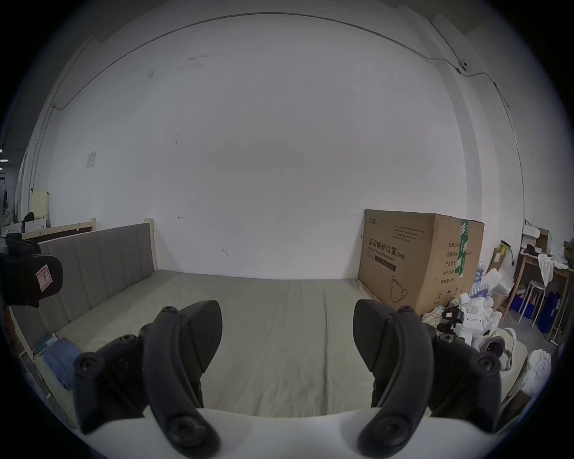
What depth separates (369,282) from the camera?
94.7 cm

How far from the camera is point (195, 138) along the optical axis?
3.084ft

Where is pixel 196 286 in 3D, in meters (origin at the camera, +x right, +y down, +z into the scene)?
(-0.522, 0.329, 0.858)

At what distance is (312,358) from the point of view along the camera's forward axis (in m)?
0.433

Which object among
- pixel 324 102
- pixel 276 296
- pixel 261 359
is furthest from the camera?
pixel 324 102

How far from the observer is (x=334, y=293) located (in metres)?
0.896

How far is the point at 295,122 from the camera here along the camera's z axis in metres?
0.956

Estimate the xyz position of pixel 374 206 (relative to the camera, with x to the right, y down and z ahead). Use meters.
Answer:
(0.601, -0.164, 1.059)

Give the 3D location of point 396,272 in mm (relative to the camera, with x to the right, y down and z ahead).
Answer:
(538, 211, 703)

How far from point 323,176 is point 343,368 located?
986 millimetres

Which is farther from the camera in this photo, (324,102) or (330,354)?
(324,102)

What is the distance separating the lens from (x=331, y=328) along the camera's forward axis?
59.1 cm

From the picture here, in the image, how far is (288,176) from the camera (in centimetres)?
100.8

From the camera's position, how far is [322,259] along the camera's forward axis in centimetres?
109.2

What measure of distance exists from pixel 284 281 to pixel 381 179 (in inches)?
37.55

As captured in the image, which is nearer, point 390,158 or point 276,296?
point 276,296

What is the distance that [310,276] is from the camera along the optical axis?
110.1 centimetres

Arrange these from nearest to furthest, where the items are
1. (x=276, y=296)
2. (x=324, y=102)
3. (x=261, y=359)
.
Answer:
(x=261, y=359)
(x=276, y=296)
(x=324, y=102)

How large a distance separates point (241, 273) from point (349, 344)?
79.8cm

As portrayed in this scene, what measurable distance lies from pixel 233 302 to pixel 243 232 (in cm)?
44.8

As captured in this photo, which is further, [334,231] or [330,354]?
[334,231]

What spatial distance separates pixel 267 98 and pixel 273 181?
607 millimetres

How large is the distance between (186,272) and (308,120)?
1336mm
